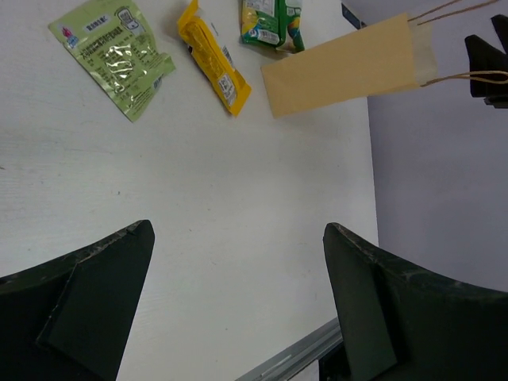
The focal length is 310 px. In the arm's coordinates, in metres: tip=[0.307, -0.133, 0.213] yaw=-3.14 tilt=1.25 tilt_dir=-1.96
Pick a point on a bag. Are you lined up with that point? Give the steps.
Bag: pixel (341, 67)
Going straight down, the gripper lands at: (79, 239)
Gap right in the image ~ 0.249 m
Gap up in the image ~ 0.228 m
Image right, in the arm's axes = (cos(yaw), sin(yaw)) = (cos(-3.14), sin(-3.14)) = (-1.000, -0.002)
Image up, in the arm's axes = (-sin(yaw), cos(yaw)) = (0.002, -1.000)
Move = gap right * image right + gap up * image up = 0.249 * (-1.000, -0.002) + 0.228 * (0.002, -1.000) = (-0.249, -0.228) m
Target = tip + move = (0.307, -0.133) + (-0.249, -0.228) = (0.058, -0.361) m
Distance to move = sqrt((-0.249)**2 + (-0.228)**2) = 0.338 m
Lined up (within 0.02 m)? 0.338 >= 0.02, so no
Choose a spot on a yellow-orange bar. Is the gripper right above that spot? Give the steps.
Yellow-orange bar: pixel (214, 59)
Going straight down, the gripper lands at: (79, 239)
Gap right in the image ~ 0.121 m
Gap up in the image ~ 0.220 m
Image right, in the arm's axes = (cos(yaw), sin(yaw)) = (cos(-3.14), sin(-3.14)) = (-1.000, -0.002)
Image up, in the arm's axes = (-sin(yaw), cos(yaw)) = (0.002, -1.000)
Move = gap right * image right + gap up * image up = 0.121 * (-1.000, -0.002) + 0.220 * (0.002, -1.000) = (-0.121, -0.220) m
Target = tip + move = (0.307, -0.133) + (-0.121, -0.220) = (0.186, -0.353) m
Distance to move = sqrt((-0.121)**2 + (-0.220)**2) = 0.251 m
Lined up (within 0.02 m)? 0.251 >= 0.02, so no
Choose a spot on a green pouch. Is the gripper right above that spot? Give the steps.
Green pouch: pixel (272, 20)
Going straight down, the gripper lands at: (79, 239)
Gap right in the image ~ 0.224 m
Gap up in the image ~ 0.334 m
Image right, in the arm's axes = (cos(yaw), sin(yaw)) = (cos(-3.14), sin(-3.14)) = (-1.000, -0.002)
Image up, in the arm's axes = (-sin(yaw), cos(yaw)) = (0.002, -1.000)
Move = gap right * image right + gap up * image up = 0.224 * (-1.000, -0.002) + 0.334 * (0.002, -1.000) = (-0.223, -0.334) m
Target = tip + move = (0.307, -0.133) + (-0.223, -0.334) = (0.084, -0.467) m
Distance to move = sqrt((-0.223)**2 + (-0.334)**2) = 0.402 m
Lined up (within 0.02 m)? 0.402 >= 0.02, so no
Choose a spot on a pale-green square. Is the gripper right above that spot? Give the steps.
Pale-green square: pixel (111, 51)
Going straight down, the gripper lands at: (79, 239)
Gap right in the image ~ 0.005 m
Gap up in the image ~ 0.181 m
Image right, in the arm's axes = (cos(yaw), sin(yaw)) = (cos(-3.14), sin(-3.14)) = (-1.000, -0.002)
Image up, in the arm's axes = (-sin(yaw), cos(yaw)) = (0.002, -1.000)
Move = gap right * image right + gap up * image up = 0.005 * (-1.000, -0.002) + 0.181 * (0.002, -1.000) = (-0.005, -0.181) m
Target = tip + move = (0.307, -0.133) + (-0.005, -0.181) = (0.302, -0.314) m
Distance to move = sqrt((-0.005)**2 + (-0.181)**2) = 0.181 m
Lined up (within 0.02 m)? 0.181 >= 0.02, so no
